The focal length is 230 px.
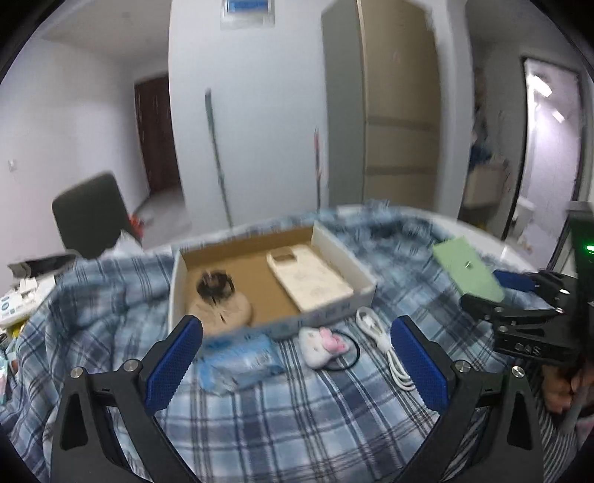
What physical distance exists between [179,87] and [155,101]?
283.6 centimetres

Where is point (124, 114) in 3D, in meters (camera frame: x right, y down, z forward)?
(-2.594, -2.050, 2.223)

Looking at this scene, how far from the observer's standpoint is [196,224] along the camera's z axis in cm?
138.9

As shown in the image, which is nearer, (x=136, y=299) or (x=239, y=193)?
(x=136, y=299)

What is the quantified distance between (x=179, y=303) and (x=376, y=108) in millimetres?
1067

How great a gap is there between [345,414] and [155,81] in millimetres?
4414

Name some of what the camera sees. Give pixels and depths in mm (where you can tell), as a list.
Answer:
- green pouch [469, 269]: 194 mm
- coiled white charging cable [386, 347]
- plaid cloth [297, 420]: 163 mm
- plush bunny hair tie [323, 345]
- tan round pouch [222, 308]: 264 mm
- cream phone case [310, 277]: 303 mm

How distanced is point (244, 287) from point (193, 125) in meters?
1.207

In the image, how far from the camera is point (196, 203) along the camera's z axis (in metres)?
1.319

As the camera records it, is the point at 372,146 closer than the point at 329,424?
No

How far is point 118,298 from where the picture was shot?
24.4 centimetres

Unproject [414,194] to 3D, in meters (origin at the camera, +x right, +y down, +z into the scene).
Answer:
(0.673, -0.322, 1.154)

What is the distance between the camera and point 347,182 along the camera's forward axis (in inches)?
48.95

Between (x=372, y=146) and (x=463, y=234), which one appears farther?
(x=372, y=146)

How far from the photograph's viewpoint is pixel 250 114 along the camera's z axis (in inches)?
45.34

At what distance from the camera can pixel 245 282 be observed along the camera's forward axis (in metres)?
0.330

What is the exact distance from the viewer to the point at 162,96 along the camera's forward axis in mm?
2617

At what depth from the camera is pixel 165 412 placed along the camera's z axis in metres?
0.157
